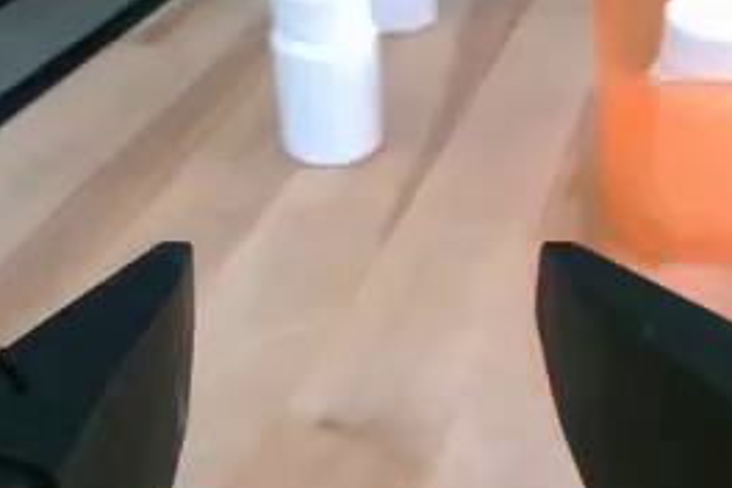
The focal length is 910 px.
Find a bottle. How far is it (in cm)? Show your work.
Location: (320, 4)
Opposite edges: (276, 65), (378, 59)
Span in pixels = sqrt((378 - 276)**2 + (65 - 59)**2) = 102 px
True span ~ 3.7 cm
Distance = focal length * true span / span in pixels = 910 * 3.7 / 102 = 33.0 cm
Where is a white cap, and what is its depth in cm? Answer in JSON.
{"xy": [727, 26], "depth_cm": 26.4}
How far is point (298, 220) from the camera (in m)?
0.319
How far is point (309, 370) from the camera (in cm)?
26.0
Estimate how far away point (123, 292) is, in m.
0.089
